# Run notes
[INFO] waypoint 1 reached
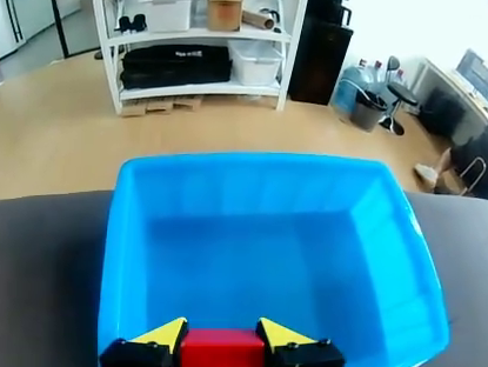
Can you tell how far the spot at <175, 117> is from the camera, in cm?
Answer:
Somewhere near 150 cm.
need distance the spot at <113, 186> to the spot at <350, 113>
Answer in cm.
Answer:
Best guess: 169 cm.
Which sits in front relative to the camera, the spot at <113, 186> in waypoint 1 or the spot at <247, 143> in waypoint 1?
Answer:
The spot at <113, 186> in waypoint 1 is nearer.
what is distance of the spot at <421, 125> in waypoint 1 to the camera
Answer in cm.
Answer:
Approximately 215 cm.
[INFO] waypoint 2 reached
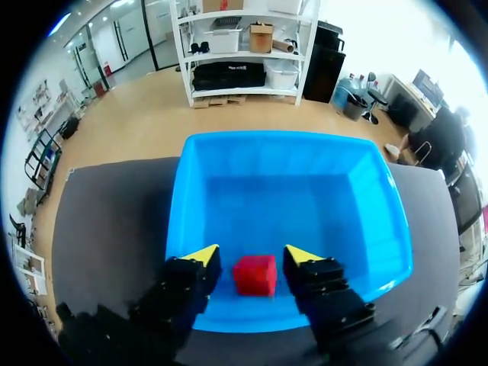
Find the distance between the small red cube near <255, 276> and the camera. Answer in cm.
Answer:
11 cm.
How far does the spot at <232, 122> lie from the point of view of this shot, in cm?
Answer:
Depth: 130 cm.
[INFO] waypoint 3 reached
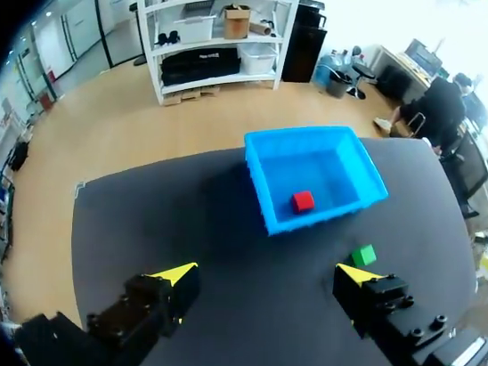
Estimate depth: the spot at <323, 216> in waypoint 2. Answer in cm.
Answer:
I'd estimate 18 cm.
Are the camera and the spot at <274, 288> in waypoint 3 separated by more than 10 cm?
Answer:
Yes
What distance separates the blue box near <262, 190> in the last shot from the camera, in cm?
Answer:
Close to 26 cm.
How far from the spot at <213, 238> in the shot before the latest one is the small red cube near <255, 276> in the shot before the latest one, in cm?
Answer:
I get 8 cm.
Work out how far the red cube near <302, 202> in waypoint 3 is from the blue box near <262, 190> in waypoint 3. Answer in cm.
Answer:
Close to 8 cm.
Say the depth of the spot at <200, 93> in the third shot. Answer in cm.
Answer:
Around 158 cm.
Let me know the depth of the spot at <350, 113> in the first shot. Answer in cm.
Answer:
I'd estimate 174 cm.
